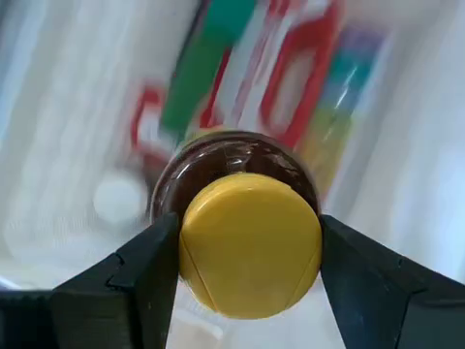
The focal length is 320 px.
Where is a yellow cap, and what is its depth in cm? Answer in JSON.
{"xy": [252, 233], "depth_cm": 9.5}
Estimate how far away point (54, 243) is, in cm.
27.6
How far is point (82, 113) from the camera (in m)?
0.281
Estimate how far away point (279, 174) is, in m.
0.113
